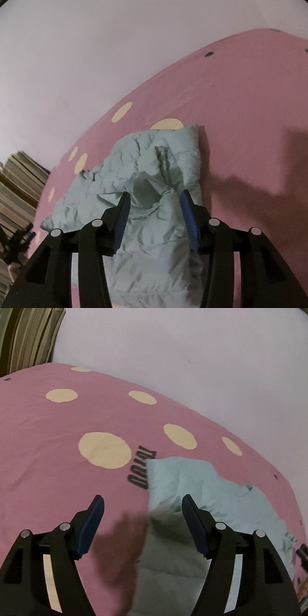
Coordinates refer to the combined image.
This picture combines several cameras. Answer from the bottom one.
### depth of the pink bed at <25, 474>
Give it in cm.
Approx. 15.9 centimetres.

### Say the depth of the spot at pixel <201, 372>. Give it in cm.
Approx. 51.7 centimetres.

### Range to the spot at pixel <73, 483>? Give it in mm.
Approx. 191 millimetres.

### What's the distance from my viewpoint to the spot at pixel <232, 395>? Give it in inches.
Approx. 21.2 inches.

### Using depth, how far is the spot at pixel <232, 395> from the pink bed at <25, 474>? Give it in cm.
Approx. 73.7 centimetres.

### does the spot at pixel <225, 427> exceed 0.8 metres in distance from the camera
Nope.

